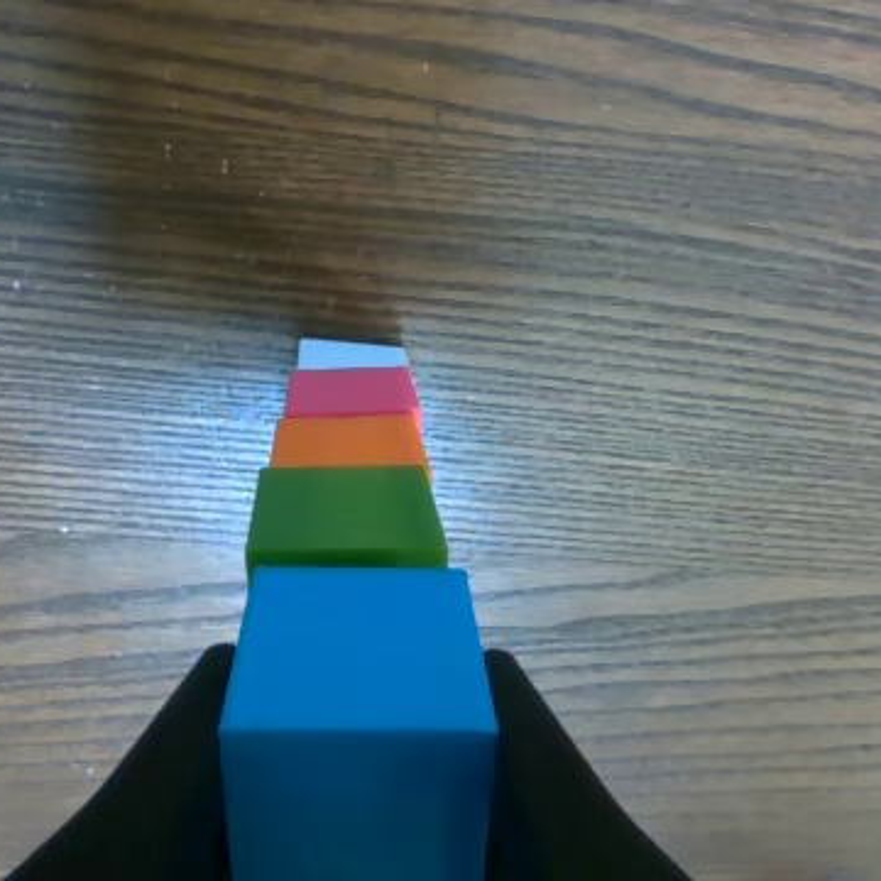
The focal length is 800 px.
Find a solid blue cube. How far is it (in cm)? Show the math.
Pixel: (360, 725)
Edge pixels: (221, 724), (495, 724)
Span in pixels = 495 − 221 = 274 px
Real span ≈ 2.7 cm
Distance from the camera = focal length × real span ÷ span in pixels = 800 × 2.7 ÷ 274 = 7.9 cm
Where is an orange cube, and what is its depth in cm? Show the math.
Pixel: (348, 441)
Edge pixels: (276, 435), (422, 446)
Span in pixels = √((422 − 276)² + (446 − 435)²) = 146 px
Real span ≈ 2.5 cm
Distance from the camera = focal length × real span ÷ span in pixels = 800 × 2.5 ÷ 146 = 13.7 cm
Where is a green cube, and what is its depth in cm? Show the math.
Pixel: (338, 515)
Edge pixels: (253, 521), (437, 514)
Span in pixels = √((437 − 253)² + (521 − 514)²) = 184 px
Real span ≈ 2.5 cm
Distance from the camera = focal length × real span ÷ span in pixels = 800 × 2.5 ÷ 184 = 10.9 cm
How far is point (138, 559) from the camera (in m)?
0.216
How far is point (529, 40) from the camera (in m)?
0.173
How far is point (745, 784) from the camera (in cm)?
25.5
